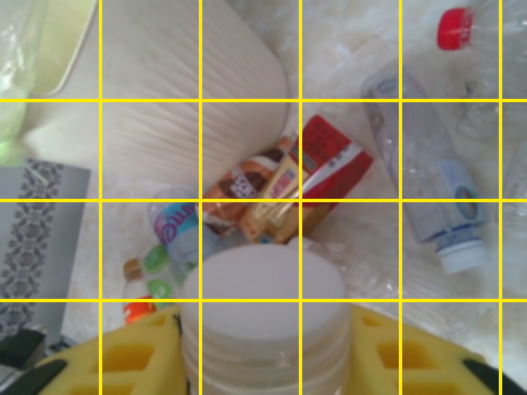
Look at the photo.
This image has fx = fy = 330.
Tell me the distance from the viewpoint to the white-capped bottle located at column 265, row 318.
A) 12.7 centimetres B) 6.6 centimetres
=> B)
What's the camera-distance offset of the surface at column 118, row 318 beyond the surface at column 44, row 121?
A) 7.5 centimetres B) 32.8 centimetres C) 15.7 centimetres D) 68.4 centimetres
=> B)
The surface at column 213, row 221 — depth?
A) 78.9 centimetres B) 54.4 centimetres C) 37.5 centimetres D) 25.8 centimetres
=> C)
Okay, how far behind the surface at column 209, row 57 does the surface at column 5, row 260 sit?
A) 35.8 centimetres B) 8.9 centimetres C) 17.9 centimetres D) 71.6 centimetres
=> A)
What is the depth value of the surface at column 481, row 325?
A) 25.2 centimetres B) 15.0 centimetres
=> A)
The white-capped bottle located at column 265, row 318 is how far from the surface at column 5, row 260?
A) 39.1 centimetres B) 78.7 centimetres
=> B)
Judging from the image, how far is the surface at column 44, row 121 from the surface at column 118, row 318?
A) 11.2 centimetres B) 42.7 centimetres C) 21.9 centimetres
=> B)
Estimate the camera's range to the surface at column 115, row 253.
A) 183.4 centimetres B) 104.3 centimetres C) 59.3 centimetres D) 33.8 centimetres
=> C)
